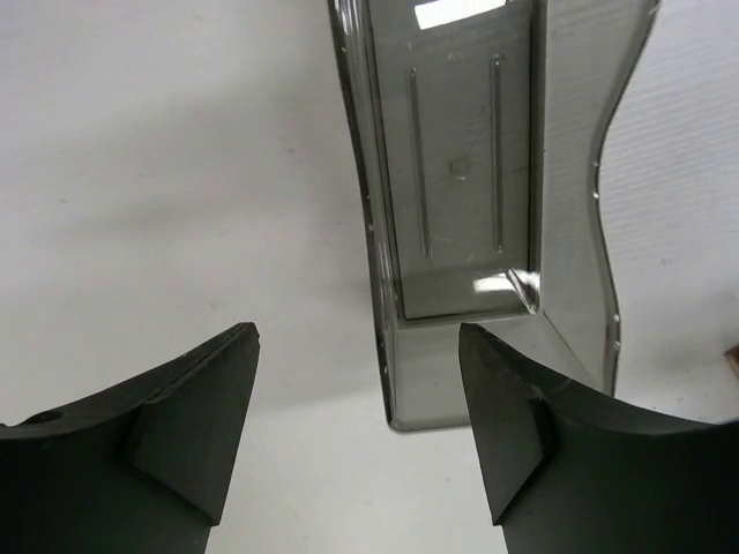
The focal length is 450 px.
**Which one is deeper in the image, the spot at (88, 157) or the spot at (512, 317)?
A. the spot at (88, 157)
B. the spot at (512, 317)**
B

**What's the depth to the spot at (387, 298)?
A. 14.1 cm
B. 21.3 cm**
B

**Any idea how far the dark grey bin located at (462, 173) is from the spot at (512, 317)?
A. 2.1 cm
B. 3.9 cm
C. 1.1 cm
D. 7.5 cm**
D

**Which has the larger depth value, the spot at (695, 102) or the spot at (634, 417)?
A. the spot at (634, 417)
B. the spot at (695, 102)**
B

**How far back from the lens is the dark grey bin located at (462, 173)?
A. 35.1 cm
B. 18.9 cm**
B

